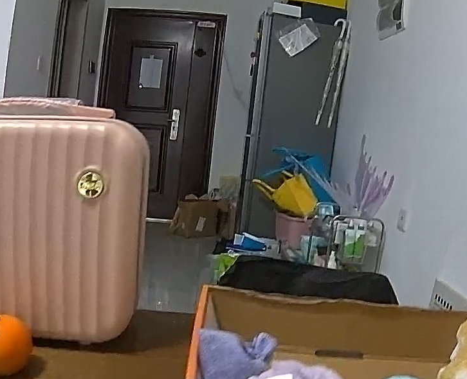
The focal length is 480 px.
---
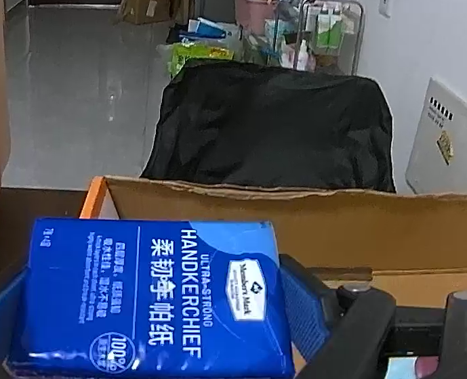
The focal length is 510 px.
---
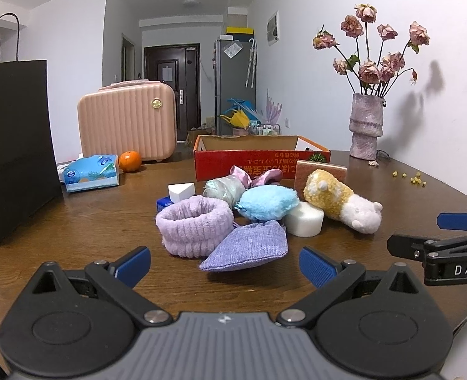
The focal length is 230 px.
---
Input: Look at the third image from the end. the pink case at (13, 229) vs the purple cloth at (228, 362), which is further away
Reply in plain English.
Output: The pink case, I'd say.
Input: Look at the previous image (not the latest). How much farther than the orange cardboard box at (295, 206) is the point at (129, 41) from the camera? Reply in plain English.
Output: Depth difference is 318 cm.
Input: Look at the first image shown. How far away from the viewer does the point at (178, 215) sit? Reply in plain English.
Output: Around 439 cm.
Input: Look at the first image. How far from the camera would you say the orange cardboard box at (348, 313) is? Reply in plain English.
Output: Around 52 cm.
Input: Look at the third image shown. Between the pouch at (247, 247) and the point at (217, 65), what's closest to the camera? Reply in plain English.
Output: Going with the pouch at (247, 247).
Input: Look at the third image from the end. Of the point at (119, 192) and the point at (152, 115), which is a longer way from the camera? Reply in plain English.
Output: the point at (152, 115)
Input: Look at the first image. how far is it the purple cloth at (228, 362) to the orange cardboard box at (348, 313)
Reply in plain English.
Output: About 22 cm apart.
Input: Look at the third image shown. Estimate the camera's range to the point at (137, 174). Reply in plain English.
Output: 58 cm.
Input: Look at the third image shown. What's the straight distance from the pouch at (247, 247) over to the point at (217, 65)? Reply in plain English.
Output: Best guess: 322 cm.
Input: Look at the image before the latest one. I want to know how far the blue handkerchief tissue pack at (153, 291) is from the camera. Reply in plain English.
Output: Approximately 13 cm.
